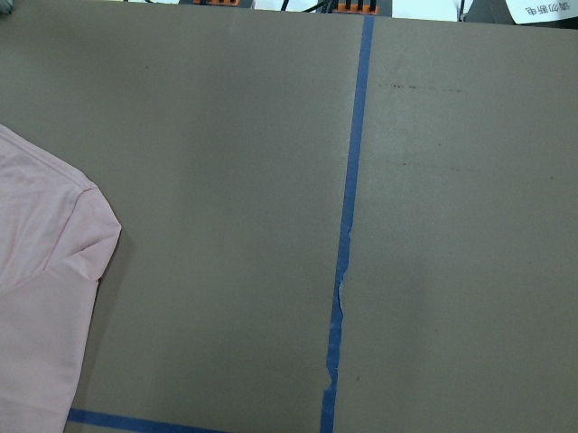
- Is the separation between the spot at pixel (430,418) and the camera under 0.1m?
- No.
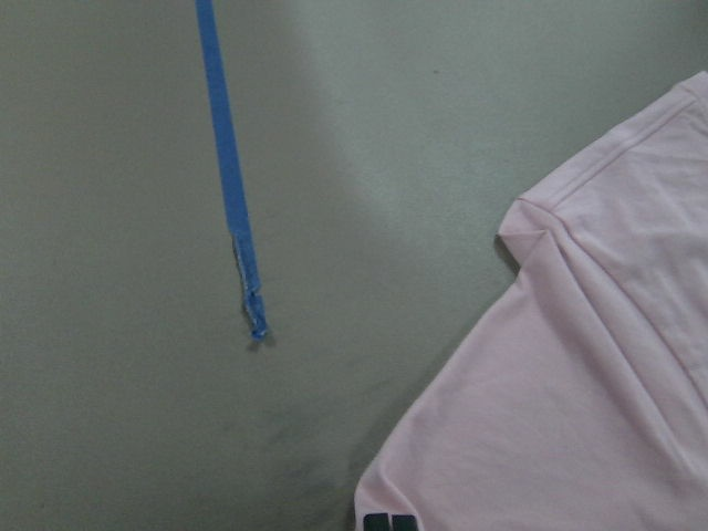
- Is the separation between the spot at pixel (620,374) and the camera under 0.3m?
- Yes.
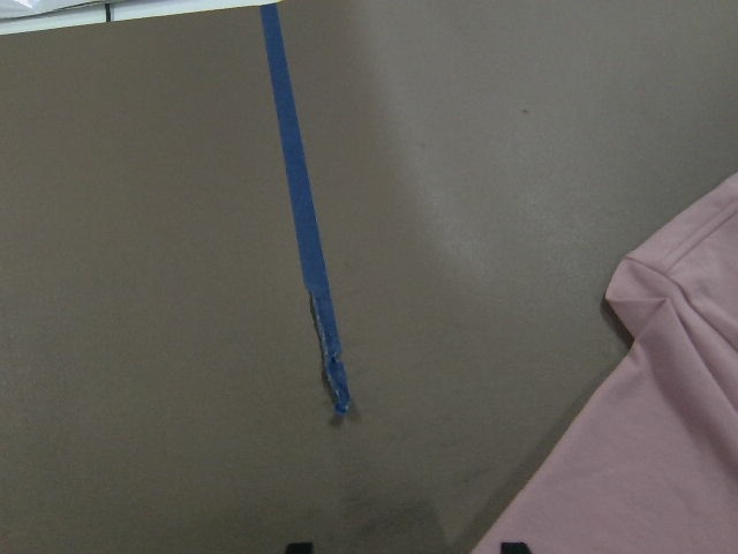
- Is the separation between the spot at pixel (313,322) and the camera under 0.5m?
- Yes.
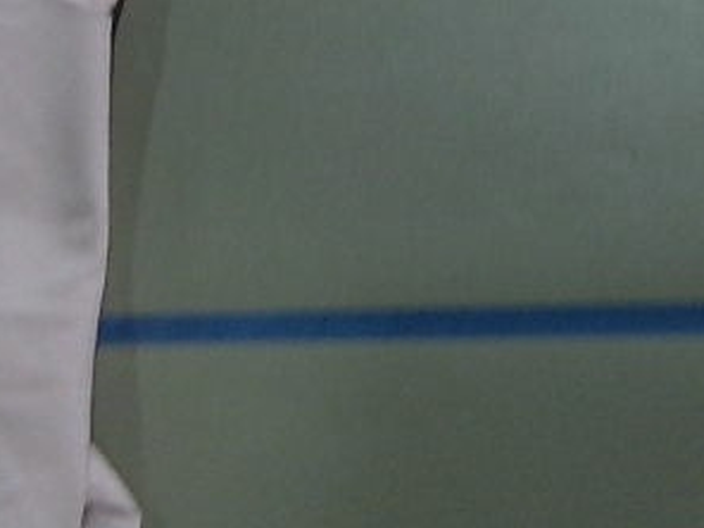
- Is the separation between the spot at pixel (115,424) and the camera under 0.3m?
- No.
